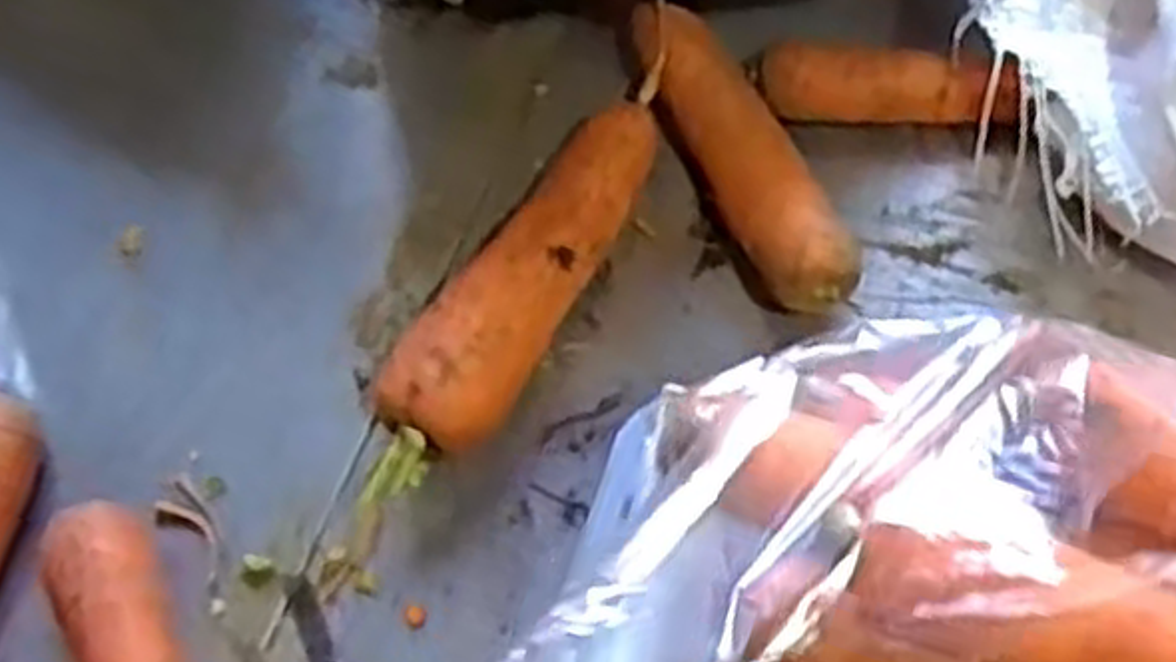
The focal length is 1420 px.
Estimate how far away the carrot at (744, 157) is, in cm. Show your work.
Edge pixels: (644, 2), (834, 306)
Physical size ~ 17.4 cm
Apparent size = sqrt((834 - 644)**2 + (306 - 2)**2) = 358 px
Distance = focal length * physical size / apparent size = 1420 * 17.4 / 358 = 69.0 cm
